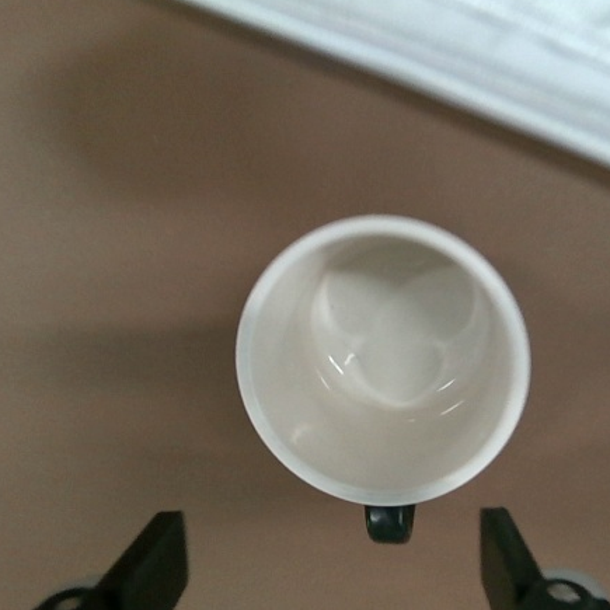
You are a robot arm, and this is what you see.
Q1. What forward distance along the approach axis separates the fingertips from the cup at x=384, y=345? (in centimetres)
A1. The axial distance from the jaws to the cup at x=384, y=345 is 8.0 centimetres.

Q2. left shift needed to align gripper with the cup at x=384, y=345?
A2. no

